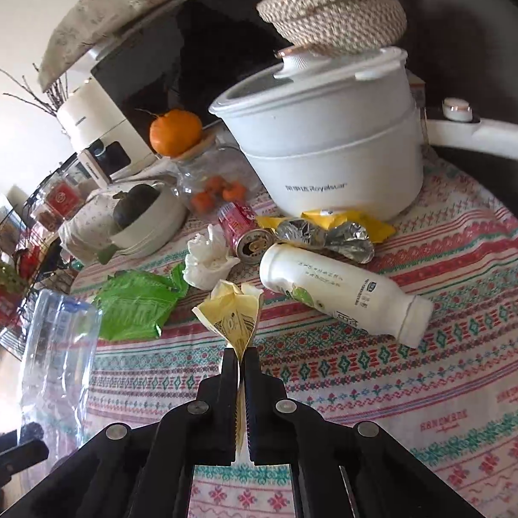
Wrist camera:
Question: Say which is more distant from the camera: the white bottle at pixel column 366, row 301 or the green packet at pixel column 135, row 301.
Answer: the green packet

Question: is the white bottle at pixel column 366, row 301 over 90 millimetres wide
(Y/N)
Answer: N

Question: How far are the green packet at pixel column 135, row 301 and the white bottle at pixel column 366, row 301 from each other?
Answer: 25.6 centimetres

